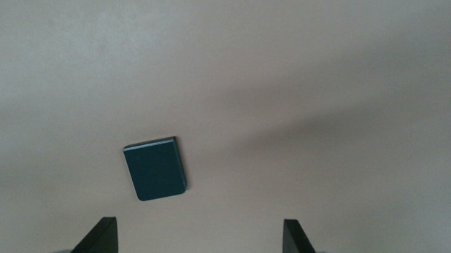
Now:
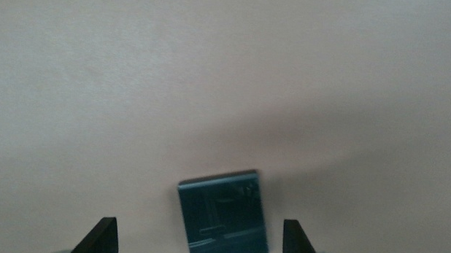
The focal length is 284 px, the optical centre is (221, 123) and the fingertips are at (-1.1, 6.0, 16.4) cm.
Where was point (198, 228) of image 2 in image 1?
[140, 175]
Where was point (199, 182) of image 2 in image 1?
[138, 146]
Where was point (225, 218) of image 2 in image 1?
[157, 167]
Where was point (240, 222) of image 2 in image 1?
[166, 170]
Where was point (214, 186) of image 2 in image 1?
[147, 147]
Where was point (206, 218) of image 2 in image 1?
[144, 168]
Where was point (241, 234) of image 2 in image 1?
[168, 177]
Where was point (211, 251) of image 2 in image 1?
[150, 189]
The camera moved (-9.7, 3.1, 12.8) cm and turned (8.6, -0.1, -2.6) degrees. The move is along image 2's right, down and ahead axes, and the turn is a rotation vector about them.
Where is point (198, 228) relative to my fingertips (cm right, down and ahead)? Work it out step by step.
Same point in image 1: (140, 175)
Lens distortion: small
With the camera's turn undone = (140, 175) rotated by (-8.6, 0.1, 2.6) degrees = (134, 217)
Shift in x = 134 − 198 = -64 px
Pixels from centre = 134 − 221 = -87 px
Depth = (focal length × move right − pixels from centre × move ahead) / shift = (284 × (-9.7) − (-87) × 12.8) / (-64) = (-2754.8 − (-1113.6)) / (-64) = -1641.2 / (-64) = 25.6 cm
Right of the camera = (x − centre x) × depth / focal length = (198 − 221) × 25.6 / 284 = -2.1 cm
Down from the camera = (y − centre y) × depth / focal length = (228 − 123) × 25.6 / 284 = 9.5 cm
Offset = (right, down, depth) − fingertips = (-2.1, 9.5, 25.6) − (-1.1, 6.0, 16.4) = (-1.0, 3.5, 9.2) cm
Would the fingertips close on that exact spot? no
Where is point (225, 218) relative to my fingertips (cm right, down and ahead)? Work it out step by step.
Same point in image 1: (157, 167)
Lens distortion: small
With the camera's turn undone = (157, 167) rotated by (-8.6, 0.1, 2.6) degrees = (152, 209)
Shift in x = 152 − 225 = -73 px
Pixels from centre = 152 − 221 = -69 px
Depth = (focal length × move right − pixels from centre × move ahead) / shift = (284 × (-9.7) − (-69) × 12.8) / (-73) = (-2754.8 − (-883.2)) / (-73) = -1871.6 / (-73) = 25.6 cm
Right of the camera = (x − centre x) × depth / focal length = (225 − 221) × 25.6 / 284 = 0.4 cm
Down from the camera = (y − centre y) × depth / focal length = (218 − 123) × 25.6 / 284 = 8.6 cm
Offset = (right, down, depth) − fingertips = (0.4, 8.6, 25.6) − (-1.1, 6.0, 16.4) = (1.5, 2.6, 9.2) cm
Would the fingertips close on that exact spot? no
